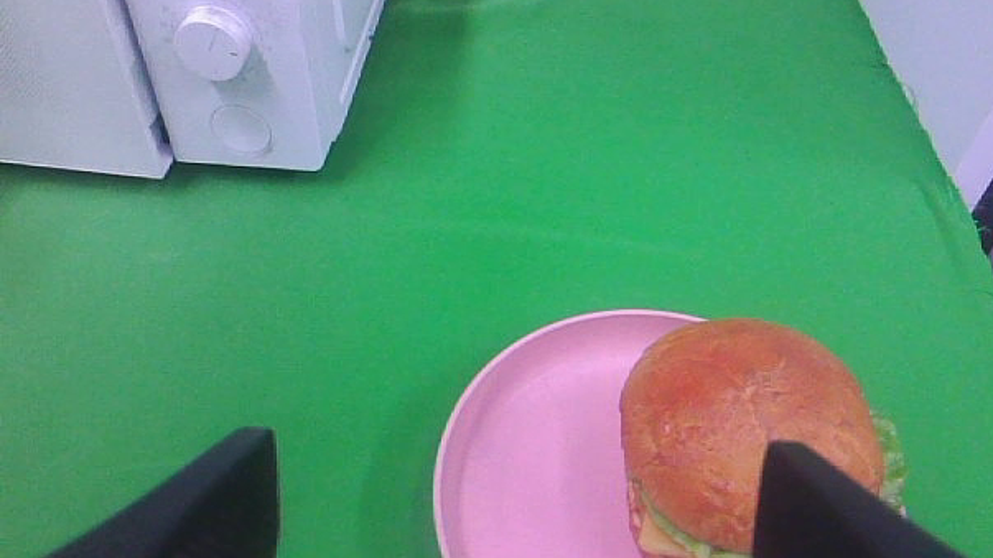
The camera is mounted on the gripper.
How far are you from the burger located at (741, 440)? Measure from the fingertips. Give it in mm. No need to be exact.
206
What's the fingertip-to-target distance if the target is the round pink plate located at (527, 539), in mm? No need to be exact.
262
